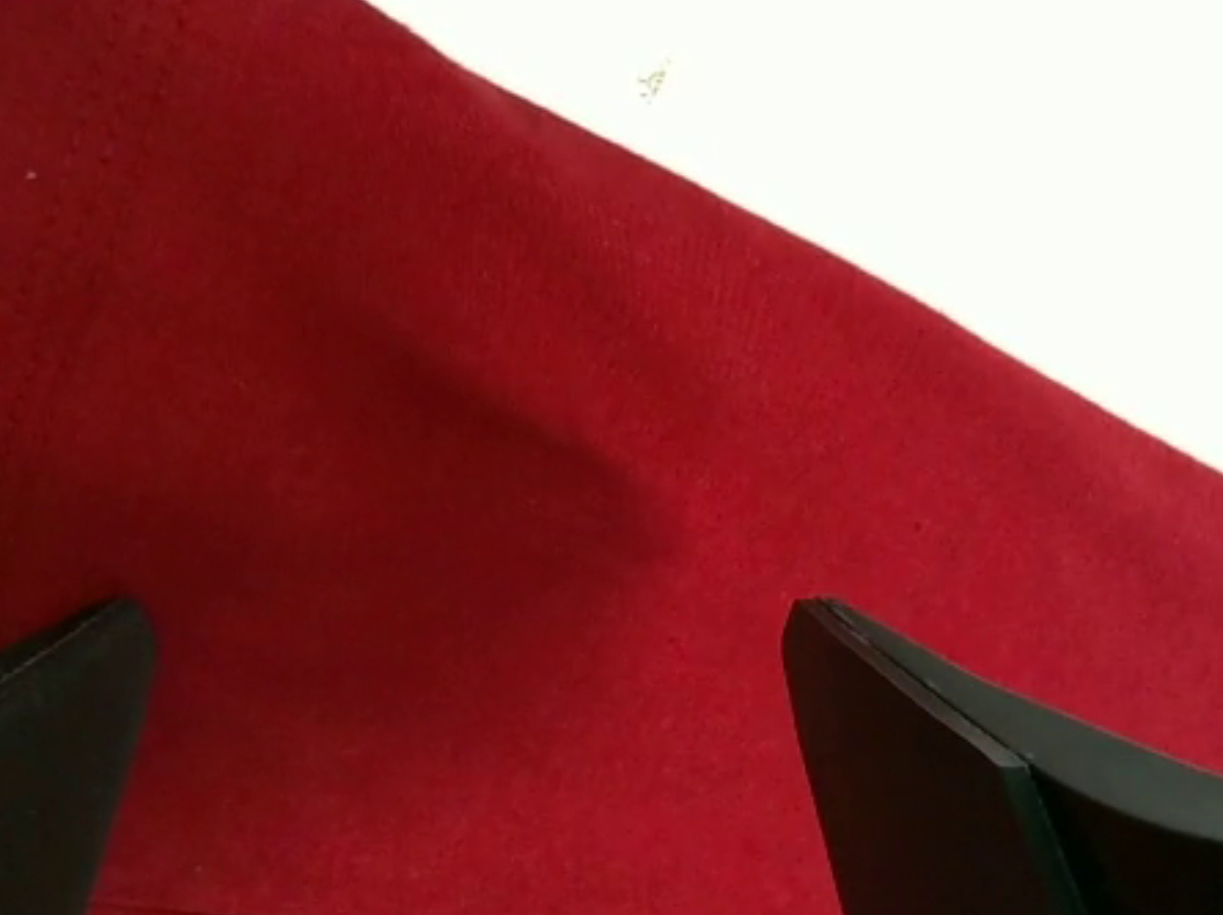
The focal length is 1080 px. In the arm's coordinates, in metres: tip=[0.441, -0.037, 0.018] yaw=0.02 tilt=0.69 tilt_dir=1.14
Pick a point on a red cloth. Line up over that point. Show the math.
Red cloth: at (471, 441)
Spot straight below the gripper: (432, 586)
Error right in the image ≈ 0.005 m
Error up in the image ≈ 0.023 m
Image right, in the arm's axes = (cos(yaw), sin(yaw)) = (cos(0.02), sin(0.02)) = (1.000, 0.020)
Image up, in the arm's axes = (-sin(yaw), cos(yaw)) = (-0.020, 1.000)
Move = error right × image right + error up × image up = 0.005 × (1.000, 0.020) + 0.023 × (-0.020, 1.000) = (0.005, 0.023) m
New position = tip + move = (0.441, -0.037) + (0.005, 0.023) = (0.446, -0.014) m
Length of the move = √(0.005² + 0.023²) = 0.024 m
Lined up to begin with (within 0.02 m)? 0.024 ≥ 0.02, so no
